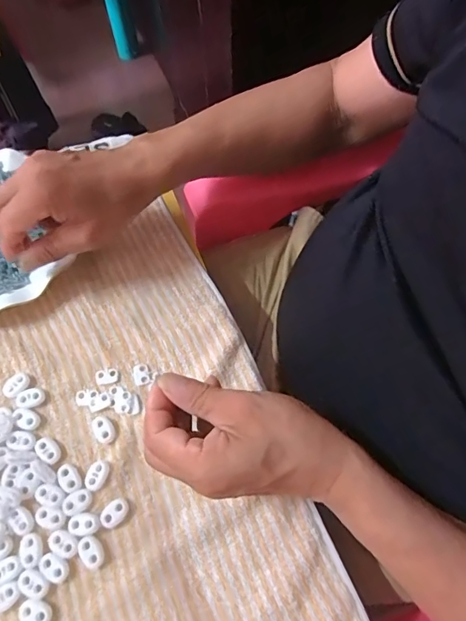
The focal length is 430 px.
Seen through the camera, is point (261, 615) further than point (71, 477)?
No

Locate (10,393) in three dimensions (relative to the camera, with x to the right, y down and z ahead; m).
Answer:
(-0.184, 0.069, 0.355)

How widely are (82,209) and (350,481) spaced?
0.27m

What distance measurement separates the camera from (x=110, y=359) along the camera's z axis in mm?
375

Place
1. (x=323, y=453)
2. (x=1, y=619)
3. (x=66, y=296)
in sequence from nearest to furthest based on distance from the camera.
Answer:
(x=323, y=453) < (x=1, y=619) < (x=66, y=296)

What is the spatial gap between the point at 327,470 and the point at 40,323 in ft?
0.92

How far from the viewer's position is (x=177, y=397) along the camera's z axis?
284mm

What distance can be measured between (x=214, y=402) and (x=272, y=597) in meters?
0.15

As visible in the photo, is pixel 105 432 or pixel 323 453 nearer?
pixel 323 453

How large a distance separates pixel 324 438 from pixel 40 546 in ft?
0.73

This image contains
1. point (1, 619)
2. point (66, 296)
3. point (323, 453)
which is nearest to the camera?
point (323, 453)

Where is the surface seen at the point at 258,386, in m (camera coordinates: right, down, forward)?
(0.021, 0.064, 0.359)

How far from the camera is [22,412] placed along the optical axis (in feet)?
1.14

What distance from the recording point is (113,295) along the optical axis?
401mm

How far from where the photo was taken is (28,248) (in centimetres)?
34.4

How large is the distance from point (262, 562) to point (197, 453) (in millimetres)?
119

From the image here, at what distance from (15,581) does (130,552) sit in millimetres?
80

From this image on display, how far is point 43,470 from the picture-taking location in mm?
330

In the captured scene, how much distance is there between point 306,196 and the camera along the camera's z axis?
18.83 inches

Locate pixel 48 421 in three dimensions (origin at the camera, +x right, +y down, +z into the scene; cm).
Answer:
(-15.1, 9.1, 35.2)

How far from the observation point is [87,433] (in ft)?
1.15

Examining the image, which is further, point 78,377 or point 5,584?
point 78,377

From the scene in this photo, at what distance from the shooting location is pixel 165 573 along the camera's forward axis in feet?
1.01
